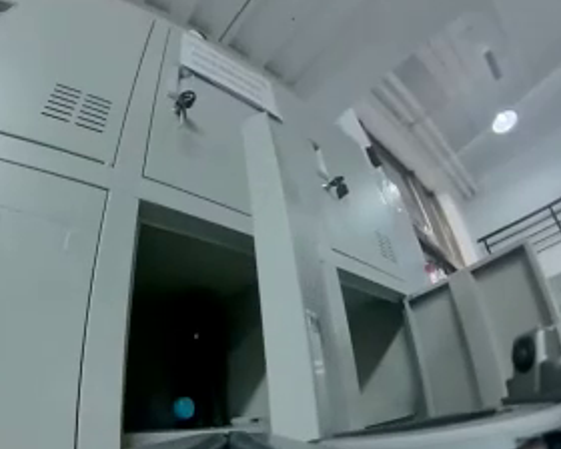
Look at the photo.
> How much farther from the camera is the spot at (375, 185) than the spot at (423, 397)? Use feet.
1.0 feet
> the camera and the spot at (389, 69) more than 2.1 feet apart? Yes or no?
yes
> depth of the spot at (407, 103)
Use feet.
15.3 feet
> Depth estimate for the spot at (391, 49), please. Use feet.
4.8 feet
